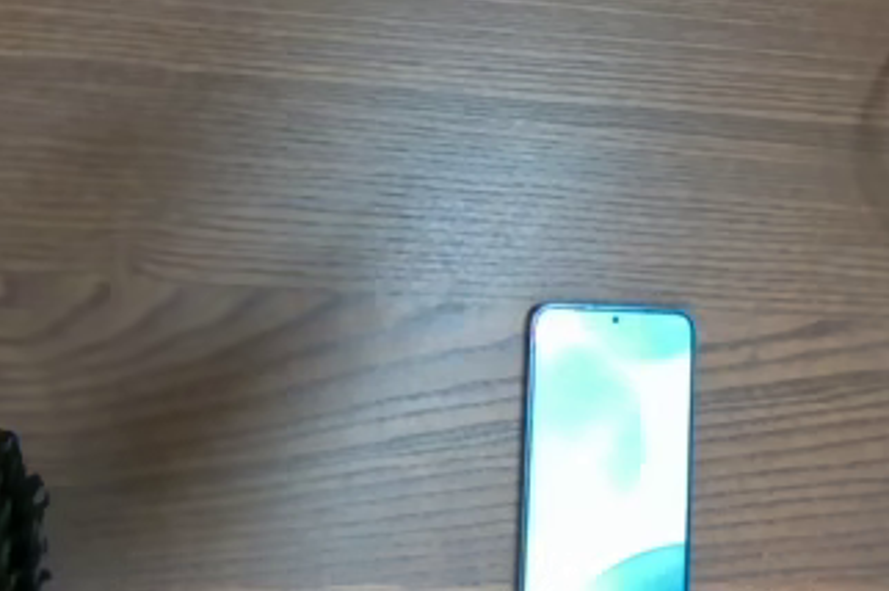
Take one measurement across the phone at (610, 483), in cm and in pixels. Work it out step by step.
Real size ~ 7.3 cm
Endpoints: (525, 480), (687, 486)
Size in the image = sqrt((687 - 525)**2 + (486 - 480)**2) = 162 px
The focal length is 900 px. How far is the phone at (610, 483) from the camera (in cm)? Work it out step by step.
Depth = focal length * real size / size in the image = 900 * 7.3 / 162 = 40.6 cm
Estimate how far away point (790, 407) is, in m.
0.415
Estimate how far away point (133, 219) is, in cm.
36.7
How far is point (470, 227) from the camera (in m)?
0.394
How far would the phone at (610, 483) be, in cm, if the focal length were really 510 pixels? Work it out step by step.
Depth = focal length * real size / size in the image = 510 * 7.3 / 162 = 23.0 cm
